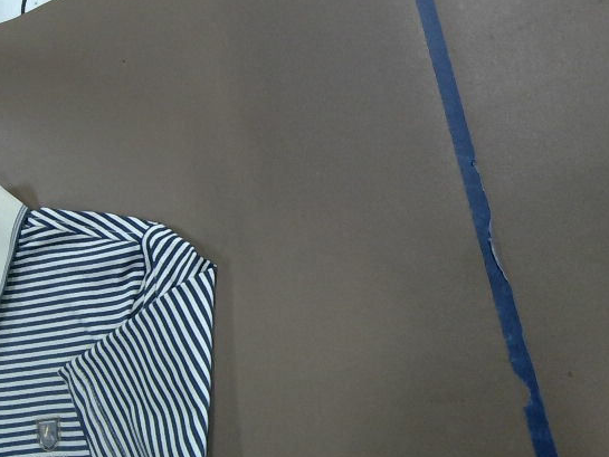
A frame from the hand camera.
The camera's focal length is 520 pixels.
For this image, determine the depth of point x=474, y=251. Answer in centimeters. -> roughly 28.0cm
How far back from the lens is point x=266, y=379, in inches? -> roughly 12.2in
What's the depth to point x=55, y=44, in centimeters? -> roughly 40.8cm
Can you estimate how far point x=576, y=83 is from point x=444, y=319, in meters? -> roughly 0.146m
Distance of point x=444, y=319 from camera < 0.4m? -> yes
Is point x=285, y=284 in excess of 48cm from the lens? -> no
